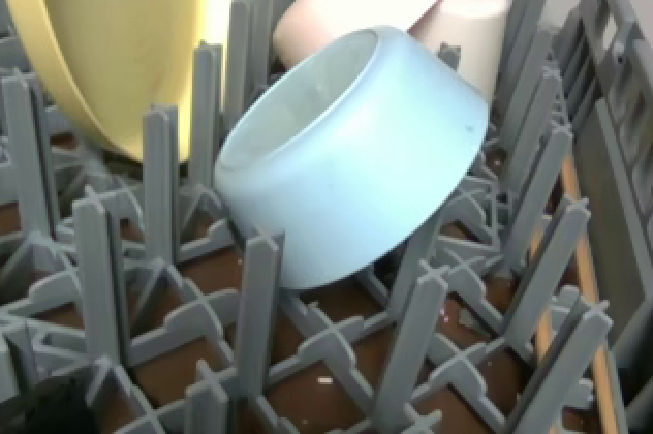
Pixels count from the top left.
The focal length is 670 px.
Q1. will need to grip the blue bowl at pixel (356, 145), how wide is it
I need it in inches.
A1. About 3.9 in, judging by the image.

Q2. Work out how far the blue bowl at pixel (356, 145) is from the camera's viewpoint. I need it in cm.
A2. It's about 22.4 cm away.

